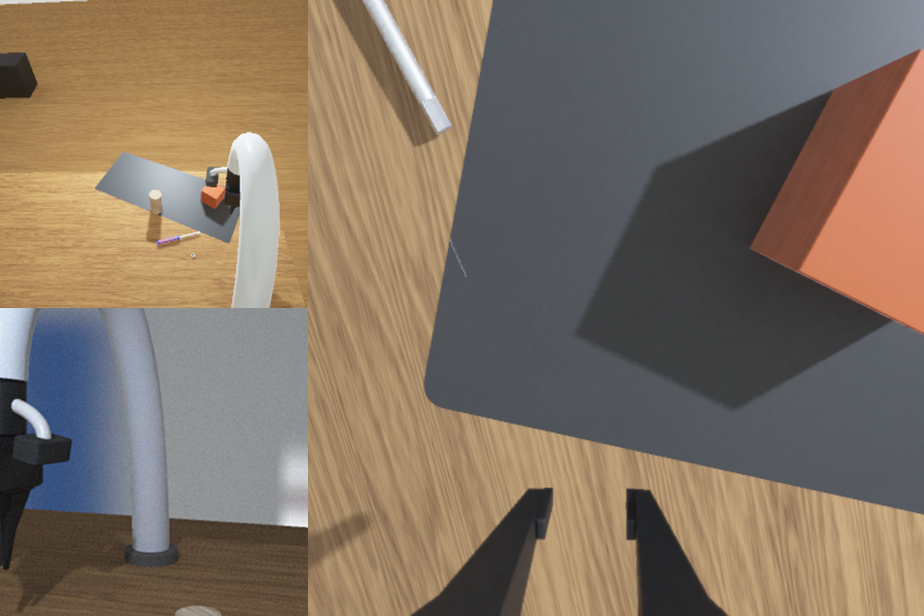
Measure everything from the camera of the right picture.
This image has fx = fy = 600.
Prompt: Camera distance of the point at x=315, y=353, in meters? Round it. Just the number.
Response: 0.21

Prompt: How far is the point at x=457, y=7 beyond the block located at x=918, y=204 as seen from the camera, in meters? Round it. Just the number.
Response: 0.05

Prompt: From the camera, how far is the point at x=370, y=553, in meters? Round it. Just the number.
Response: 0.23

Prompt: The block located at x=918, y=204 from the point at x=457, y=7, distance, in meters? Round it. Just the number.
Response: 0.15

